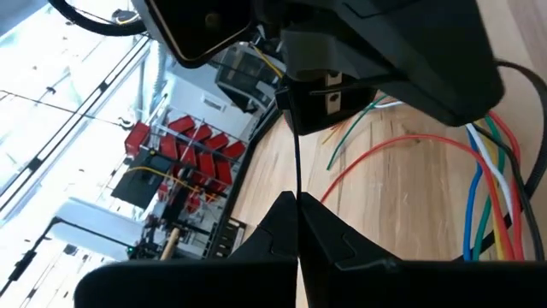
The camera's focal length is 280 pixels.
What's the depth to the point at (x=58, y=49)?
Approximately 3027 millimetres
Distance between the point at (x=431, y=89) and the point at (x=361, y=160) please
Approximately 160 millimetres
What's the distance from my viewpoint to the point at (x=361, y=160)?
Approximately 225 millimetres
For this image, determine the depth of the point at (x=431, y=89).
Approximately 69 millimetres
